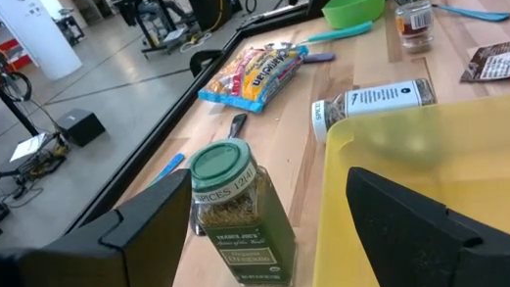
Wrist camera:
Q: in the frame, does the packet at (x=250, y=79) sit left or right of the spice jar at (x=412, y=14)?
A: Left
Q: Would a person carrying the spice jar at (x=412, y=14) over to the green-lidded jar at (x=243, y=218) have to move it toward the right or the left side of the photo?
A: Left
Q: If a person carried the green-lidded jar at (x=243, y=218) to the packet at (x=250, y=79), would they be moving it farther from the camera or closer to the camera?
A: Farther
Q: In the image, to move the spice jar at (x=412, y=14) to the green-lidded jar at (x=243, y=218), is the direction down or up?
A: Down
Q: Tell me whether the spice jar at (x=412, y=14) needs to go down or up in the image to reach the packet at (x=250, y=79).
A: Down
